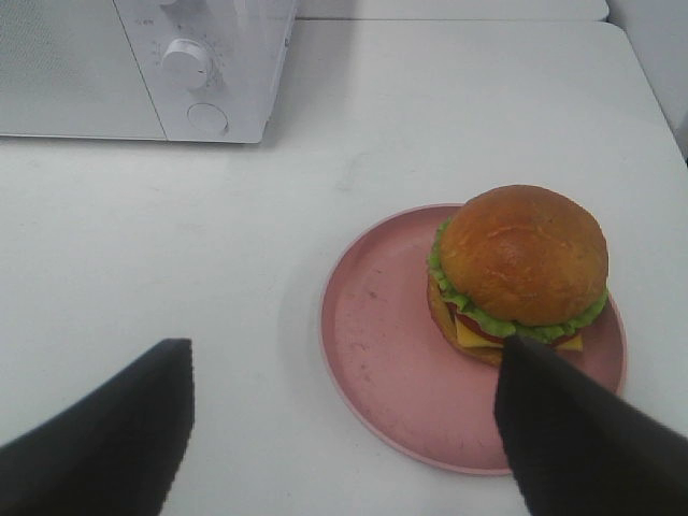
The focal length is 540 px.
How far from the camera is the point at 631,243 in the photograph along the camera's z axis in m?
0.46

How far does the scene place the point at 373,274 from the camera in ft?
1.43

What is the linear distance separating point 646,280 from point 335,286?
0.814 ft

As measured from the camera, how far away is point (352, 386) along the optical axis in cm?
38.0

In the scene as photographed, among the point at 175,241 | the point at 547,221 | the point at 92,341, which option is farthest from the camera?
the point at 175,241

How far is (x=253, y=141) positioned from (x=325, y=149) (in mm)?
71

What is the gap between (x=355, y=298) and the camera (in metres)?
0.42

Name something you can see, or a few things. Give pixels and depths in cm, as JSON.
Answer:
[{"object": "pink plate", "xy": [377, 345], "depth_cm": 39.9}, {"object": "burger", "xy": [521, 274], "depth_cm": 32.7}]

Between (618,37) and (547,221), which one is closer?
(547,221)

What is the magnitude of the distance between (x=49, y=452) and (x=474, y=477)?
1.053 feet

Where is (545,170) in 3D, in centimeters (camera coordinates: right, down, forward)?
(19.1, -6.3, 51.0)

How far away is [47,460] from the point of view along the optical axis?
0.233 feet

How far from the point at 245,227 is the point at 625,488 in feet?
1.39

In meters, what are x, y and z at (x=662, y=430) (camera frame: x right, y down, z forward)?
(0.048, 0.029, 0.081)

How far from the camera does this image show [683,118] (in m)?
0.55

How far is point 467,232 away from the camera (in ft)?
1.16

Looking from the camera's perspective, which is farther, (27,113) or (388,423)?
(27,113)

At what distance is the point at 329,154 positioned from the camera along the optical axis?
1.743 feet
